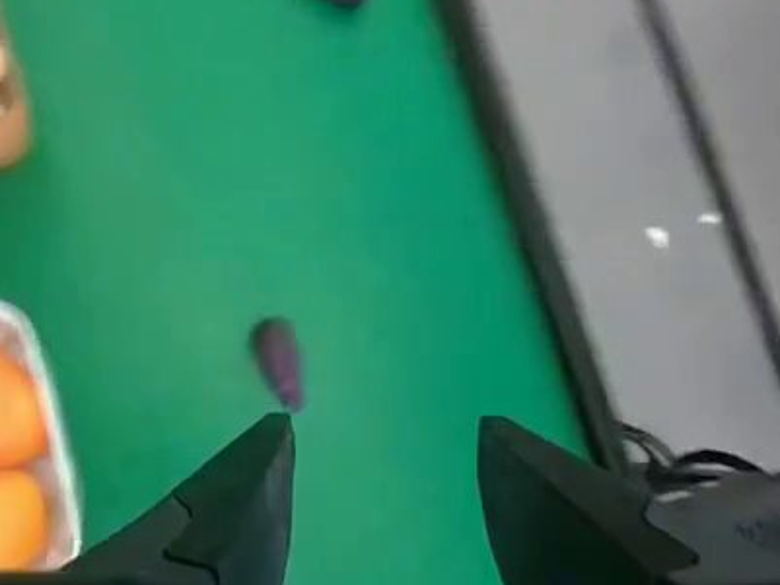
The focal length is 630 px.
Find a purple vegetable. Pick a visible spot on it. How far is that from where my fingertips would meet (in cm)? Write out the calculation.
Where the fingertips would meet: pixel (391, 440), depth ≈ 10.9 cm
Purple vegetable: pixel (277, 350), depth ≈ 38.6 cm
Forward = object depth − fingertip depth = 38.6 − 10.9 = 27.7 cm
Right of the fingertips ≈ -4.3 cm
Down from the fingertips ≈ -0.8 cm
Straight-line distance = √(forward² + right² + down²) = √(27.7² + (-4.3)² + (-0.8)²) = 28.0 cm
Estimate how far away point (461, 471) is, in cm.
42.6
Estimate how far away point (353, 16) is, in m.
0.454
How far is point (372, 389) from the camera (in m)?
0.418
